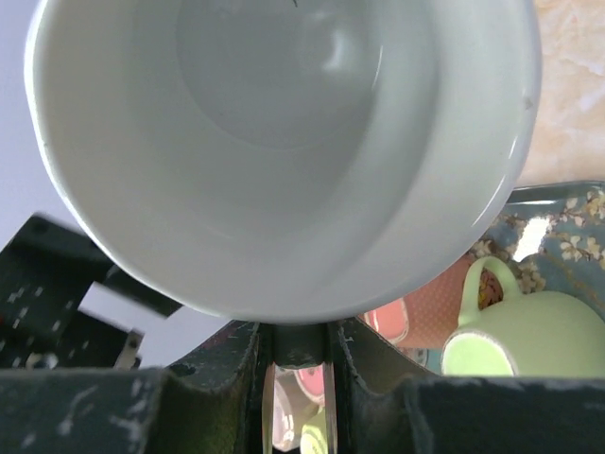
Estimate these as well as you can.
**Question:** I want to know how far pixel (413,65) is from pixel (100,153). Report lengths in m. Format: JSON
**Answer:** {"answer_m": 0.089}

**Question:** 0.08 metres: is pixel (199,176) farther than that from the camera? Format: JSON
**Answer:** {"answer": true}

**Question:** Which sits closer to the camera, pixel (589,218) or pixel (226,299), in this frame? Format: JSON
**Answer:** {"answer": "pixel (226,299)"}

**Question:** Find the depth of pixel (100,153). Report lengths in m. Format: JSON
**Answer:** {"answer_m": 0.105}

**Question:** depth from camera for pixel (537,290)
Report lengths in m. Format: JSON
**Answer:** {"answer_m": 0.322}

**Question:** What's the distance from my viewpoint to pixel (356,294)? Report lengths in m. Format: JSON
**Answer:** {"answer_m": 0.101}

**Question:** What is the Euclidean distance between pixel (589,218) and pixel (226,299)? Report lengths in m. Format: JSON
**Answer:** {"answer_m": 0.296}

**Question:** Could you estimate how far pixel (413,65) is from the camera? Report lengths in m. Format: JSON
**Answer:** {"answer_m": 0.118}

